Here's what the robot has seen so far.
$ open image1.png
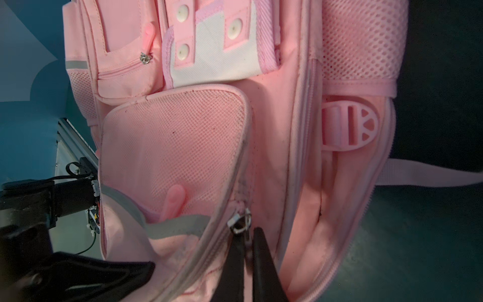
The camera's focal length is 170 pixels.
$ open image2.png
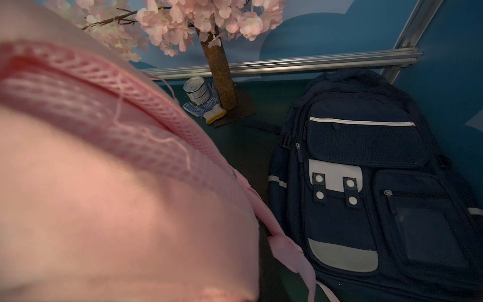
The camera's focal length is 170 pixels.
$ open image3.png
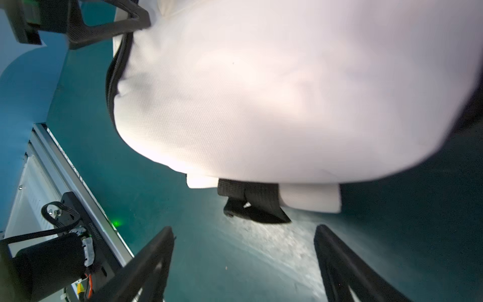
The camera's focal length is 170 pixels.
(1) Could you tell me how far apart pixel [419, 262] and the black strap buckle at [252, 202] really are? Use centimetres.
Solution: 11.6 cm
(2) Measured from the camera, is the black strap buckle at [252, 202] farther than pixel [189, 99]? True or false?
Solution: false
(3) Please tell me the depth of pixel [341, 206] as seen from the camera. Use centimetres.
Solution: 13.2 cm
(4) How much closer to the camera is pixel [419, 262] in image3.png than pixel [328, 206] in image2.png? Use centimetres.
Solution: 22.5 cm
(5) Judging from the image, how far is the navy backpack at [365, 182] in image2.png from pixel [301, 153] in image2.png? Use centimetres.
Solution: 13.6 cm
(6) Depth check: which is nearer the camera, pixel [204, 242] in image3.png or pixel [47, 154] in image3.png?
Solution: pixel [204, 242] in image3.png
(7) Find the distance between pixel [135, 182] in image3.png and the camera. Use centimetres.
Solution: 22.8 cm
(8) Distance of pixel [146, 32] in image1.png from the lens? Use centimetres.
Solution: 16.3 cm
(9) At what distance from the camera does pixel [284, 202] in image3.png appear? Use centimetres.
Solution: 12.0 cm
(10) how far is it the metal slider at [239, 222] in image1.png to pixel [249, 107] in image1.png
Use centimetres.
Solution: 6.4 cm
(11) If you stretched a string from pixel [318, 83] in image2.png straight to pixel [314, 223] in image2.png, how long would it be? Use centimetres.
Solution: 35.2 cm
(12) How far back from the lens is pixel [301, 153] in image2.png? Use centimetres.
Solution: 39.6 cm
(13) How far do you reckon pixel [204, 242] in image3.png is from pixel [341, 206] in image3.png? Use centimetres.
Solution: 13.6 cm
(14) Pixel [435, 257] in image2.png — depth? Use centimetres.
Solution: 27.0 cm
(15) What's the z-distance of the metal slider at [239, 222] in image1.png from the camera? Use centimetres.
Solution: 9.1 cm
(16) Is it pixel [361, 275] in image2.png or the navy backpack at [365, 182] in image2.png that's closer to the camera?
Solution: pixel [361, 275] in image2.png
